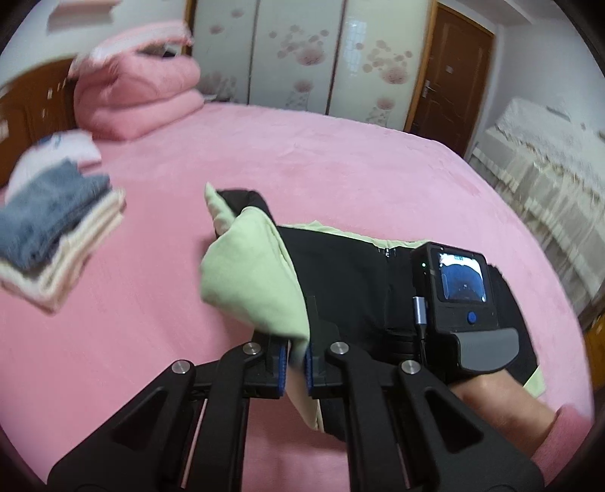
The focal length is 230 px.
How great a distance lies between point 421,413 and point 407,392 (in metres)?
0.011

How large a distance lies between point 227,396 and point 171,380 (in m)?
0.021

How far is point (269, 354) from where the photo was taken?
81 millimetres

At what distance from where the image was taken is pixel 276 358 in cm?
7.9

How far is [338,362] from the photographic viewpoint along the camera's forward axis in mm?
76

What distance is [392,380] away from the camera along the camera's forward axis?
0.221 ft

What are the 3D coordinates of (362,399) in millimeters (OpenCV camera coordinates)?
(19, 45, 56)

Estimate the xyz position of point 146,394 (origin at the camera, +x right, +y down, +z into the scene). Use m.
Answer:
(-0.050, 0.048, 0.051)

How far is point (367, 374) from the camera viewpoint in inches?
2.64

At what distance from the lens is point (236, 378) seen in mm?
65

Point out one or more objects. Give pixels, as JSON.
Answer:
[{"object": "pink bed", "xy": [340, 174]}, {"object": "black jacket", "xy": [340, 273]}]

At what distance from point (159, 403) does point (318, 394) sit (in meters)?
0.055

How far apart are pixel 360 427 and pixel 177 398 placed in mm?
54

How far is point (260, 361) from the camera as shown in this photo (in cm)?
7.9

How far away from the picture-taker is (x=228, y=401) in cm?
5.5
